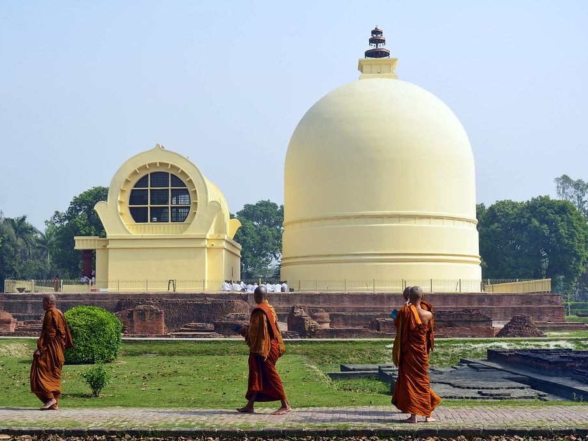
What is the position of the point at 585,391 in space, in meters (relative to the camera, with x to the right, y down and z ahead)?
(4.29, 2.52, 10.63)

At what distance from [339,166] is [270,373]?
2122 cm

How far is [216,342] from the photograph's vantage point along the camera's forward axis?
19.1 metres

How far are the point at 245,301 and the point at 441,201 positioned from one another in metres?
9.76

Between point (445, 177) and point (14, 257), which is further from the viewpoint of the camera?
point (14, 257)

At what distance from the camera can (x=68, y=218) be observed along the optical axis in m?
49.2

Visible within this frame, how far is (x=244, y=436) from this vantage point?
750 centimetres

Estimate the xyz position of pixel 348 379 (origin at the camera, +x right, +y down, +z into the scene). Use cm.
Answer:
(106, 308, 1395)

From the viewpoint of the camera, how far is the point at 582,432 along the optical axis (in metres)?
7.42

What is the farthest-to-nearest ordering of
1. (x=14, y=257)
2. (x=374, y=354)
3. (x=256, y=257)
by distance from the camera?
(x=256, y=257), (x=14, y=257), (x=374, y=354)

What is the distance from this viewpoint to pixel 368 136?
29.2 metres

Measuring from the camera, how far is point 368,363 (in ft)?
56.3

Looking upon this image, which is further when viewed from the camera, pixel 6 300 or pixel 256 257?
pixel 256 257

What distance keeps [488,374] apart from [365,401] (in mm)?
3719

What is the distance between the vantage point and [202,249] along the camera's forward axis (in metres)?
27.8

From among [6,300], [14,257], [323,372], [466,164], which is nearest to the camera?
[323,372]

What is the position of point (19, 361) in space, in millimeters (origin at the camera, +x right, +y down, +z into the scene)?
(-6176, 3160, 16062)

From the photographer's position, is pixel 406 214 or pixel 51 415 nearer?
pixel 51 415

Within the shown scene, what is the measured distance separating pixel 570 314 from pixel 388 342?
118 feet

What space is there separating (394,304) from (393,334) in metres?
3.81

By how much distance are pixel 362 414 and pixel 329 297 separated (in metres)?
16.8

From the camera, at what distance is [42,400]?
9.03 meters

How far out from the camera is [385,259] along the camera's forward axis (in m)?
28.7
